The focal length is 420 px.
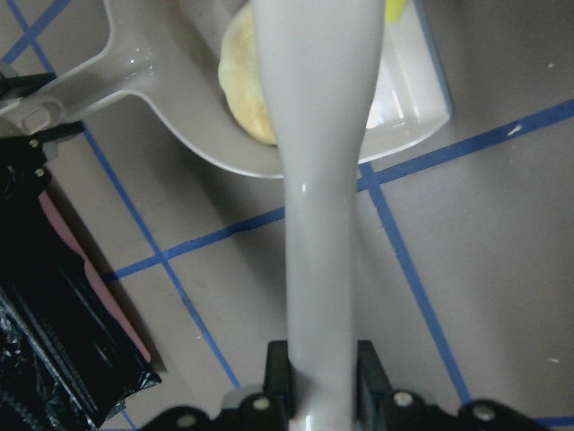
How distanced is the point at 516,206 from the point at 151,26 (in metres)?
0.271

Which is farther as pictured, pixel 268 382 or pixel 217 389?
pixel 217 389

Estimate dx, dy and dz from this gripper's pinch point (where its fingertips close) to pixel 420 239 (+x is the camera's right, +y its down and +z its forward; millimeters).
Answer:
(86, -41, 151)

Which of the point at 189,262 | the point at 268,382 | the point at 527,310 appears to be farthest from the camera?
the point at 189,262

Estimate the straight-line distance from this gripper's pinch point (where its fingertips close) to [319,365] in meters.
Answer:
0.033

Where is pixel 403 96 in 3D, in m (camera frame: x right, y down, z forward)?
(0.075, -0.079, 0.271)

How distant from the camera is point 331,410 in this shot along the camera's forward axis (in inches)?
5.14

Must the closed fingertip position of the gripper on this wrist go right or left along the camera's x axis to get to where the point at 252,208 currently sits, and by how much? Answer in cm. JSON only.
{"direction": "left", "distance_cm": 4.3}

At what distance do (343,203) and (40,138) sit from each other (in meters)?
0.230

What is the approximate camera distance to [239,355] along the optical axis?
0.447m

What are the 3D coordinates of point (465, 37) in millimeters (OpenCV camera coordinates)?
(105, -107, 248)

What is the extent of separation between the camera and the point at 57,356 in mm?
418

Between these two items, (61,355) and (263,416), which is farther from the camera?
(61,355)

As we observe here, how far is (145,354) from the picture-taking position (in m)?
0.497

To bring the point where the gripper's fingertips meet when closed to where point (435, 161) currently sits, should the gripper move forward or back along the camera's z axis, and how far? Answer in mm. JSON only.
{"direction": "forward", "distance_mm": 123}

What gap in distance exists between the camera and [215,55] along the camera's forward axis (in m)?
0.313

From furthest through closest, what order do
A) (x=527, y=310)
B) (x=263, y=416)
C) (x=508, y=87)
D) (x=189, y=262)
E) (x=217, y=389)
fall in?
(x=217, y=389) → (x=189, y=262) → (x=527, y=310) → (x=508, y=87) → (x=263, y=416)

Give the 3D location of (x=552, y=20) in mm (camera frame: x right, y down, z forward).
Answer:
(145, -109, 228)

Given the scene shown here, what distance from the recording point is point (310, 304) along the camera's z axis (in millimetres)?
128

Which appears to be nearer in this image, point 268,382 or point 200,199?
point 268,382

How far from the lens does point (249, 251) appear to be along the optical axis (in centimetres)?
38.2

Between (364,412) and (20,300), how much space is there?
390mm

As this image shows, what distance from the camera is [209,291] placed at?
0.424 metres

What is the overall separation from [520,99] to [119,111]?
31.8 centimetres

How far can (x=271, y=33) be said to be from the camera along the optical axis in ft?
0.396

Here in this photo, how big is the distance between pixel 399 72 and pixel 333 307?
192 millimetres

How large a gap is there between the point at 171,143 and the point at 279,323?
19.7 cm
